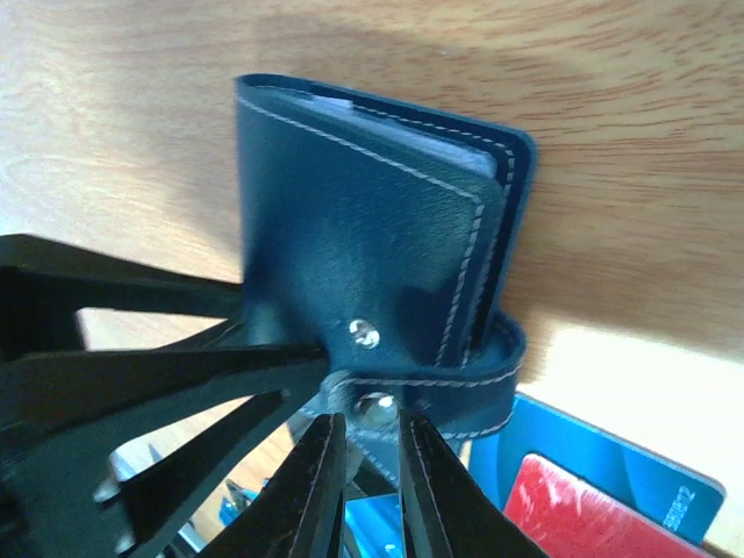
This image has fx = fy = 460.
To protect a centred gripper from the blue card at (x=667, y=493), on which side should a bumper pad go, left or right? right
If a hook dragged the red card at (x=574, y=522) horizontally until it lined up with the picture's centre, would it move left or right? left
